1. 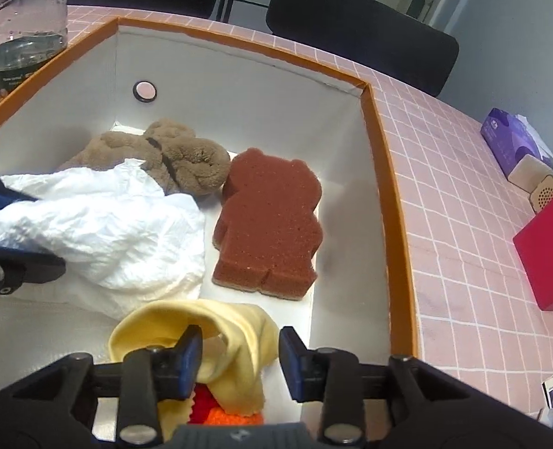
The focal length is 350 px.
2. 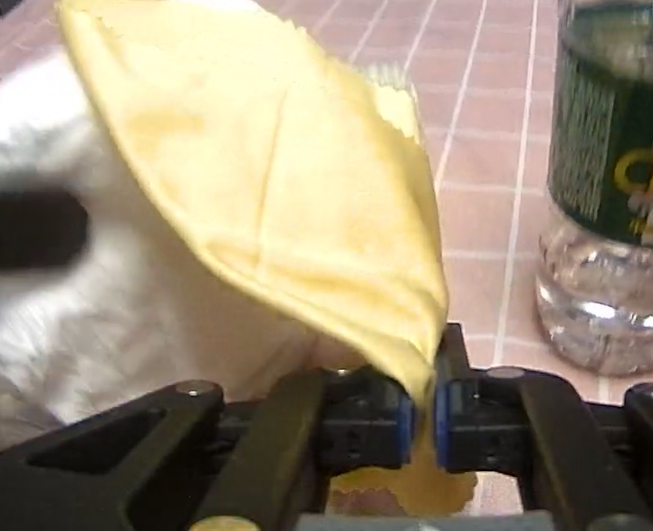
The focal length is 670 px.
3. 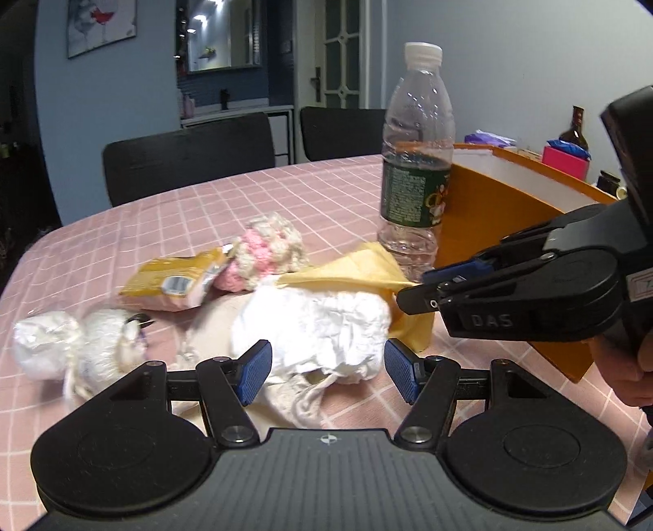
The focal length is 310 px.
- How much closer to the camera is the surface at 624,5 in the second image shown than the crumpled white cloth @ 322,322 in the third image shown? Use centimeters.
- 6.7 cm
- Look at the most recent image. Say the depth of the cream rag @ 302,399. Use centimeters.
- 16.8 cm
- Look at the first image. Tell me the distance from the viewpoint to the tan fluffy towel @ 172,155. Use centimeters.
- 23.8 cm
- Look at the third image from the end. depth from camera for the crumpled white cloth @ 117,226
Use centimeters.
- 13.3 cm
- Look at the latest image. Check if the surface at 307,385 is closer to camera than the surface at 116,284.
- yep
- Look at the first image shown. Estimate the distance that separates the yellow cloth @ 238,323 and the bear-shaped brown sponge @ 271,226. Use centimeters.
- 11.7 cm
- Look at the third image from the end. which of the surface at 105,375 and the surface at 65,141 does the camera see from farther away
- the surface at 65,141
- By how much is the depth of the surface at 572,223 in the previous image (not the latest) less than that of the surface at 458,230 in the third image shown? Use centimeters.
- 8.9 cm
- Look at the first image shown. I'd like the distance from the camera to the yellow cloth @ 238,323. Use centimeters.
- 13.2 cm
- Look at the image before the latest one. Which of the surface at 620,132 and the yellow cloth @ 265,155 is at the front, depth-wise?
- the yellow cloth @ 265,155
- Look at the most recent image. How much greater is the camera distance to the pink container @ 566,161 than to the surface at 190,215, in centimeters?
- 7.5 cm
